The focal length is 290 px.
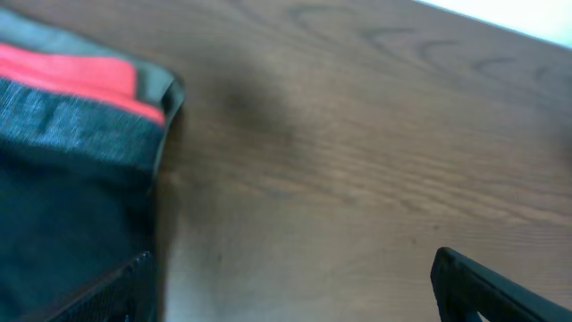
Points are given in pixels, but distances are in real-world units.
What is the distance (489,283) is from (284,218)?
0.795ft

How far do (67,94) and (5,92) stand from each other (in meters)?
0.03

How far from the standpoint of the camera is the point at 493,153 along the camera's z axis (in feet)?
1.37

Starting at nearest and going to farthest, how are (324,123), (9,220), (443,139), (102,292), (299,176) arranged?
(102,292), (9,220), (299,176), (324,123), (443,139)

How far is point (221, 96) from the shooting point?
0.33m

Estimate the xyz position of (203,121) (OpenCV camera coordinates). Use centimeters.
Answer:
(-9.1, -4.3, 31.3)

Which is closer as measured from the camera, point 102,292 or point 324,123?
point 102,292

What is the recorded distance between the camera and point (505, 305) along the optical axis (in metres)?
0.07

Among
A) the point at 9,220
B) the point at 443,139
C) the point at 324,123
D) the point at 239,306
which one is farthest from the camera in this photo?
the point at 443,139

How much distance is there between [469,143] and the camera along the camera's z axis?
0.41 meters

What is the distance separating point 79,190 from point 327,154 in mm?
240

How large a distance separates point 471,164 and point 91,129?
1.436ft

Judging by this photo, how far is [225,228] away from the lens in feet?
0.94

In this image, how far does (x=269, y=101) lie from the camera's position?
341 millimetres

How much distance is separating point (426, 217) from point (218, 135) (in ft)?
0.87

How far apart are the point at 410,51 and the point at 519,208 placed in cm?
27.1

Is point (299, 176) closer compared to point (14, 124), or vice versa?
point (14, 124)

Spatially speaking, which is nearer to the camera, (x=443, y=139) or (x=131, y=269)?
(x=131, y=269)

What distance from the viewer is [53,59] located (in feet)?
0.66

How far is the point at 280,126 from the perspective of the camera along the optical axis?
1.102 ft

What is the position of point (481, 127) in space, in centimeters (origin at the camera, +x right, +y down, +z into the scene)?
(28.5, -5.0, 42.6)

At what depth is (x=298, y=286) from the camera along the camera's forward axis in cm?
28.9

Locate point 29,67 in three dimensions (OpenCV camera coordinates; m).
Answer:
(-0.172, -0.062, 0.190)
